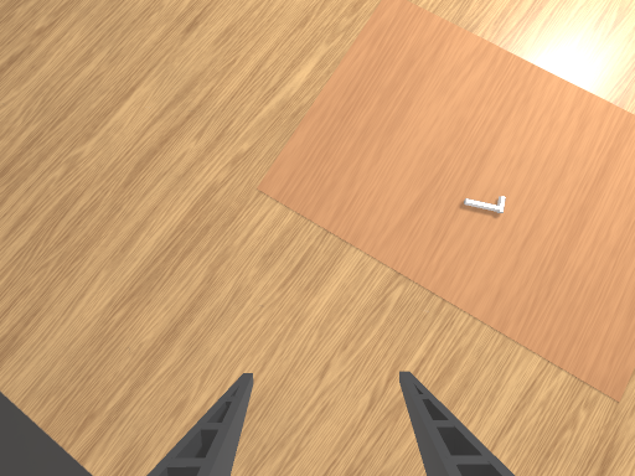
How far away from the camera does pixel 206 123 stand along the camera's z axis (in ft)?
1.388

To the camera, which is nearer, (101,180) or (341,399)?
(341,399)

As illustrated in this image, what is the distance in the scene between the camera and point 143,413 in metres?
0.367

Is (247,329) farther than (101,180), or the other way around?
(101,180)

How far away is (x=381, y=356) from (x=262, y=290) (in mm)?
132

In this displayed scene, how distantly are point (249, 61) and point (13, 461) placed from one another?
1.083 metres

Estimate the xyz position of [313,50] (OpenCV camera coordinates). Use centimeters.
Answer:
(-0.5, -21.2, 43.9)

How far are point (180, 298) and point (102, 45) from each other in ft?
0.998

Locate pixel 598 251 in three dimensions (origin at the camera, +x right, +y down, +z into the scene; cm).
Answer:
(28.2, 1.3, 39.1)

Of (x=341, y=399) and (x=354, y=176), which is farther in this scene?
(x=354, y=176)

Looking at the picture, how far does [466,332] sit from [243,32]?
40.4 centimetres

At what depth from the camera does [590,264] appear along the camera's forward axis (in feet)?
1.276

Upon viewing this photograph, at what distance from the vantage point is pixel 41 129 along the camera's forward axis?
1.389ft

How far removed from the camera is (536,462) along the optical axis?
0.355 meters

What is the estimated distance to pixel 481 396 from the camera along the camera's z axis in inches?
14.44

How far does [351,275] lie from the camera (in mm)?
390

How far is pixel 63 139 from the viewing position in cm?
42.1
